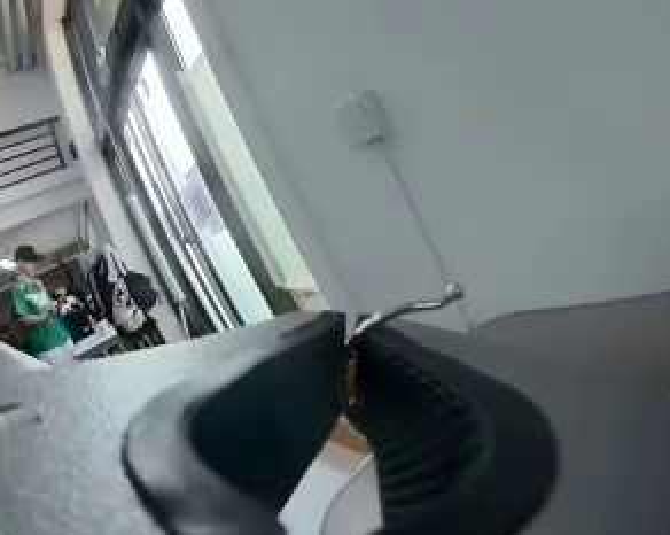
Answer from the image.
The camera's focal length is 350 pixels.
distance camera to the container wall at (648, 327) = 244 millimetres
distance camera to pixel (168, 42) = 1536 millimetres
distance camera to pixel (134, 152) = 2721 millimetres
distance camera to pixel (526, 221) = 501 millimetres
distance camera to pixel (129, 56) = 1834 millimetres
distance camera to pixel (40, 10) = 2732 millimetres
depth margin pixel (634, 223) over pixel (622, 304) = 142 millimetres
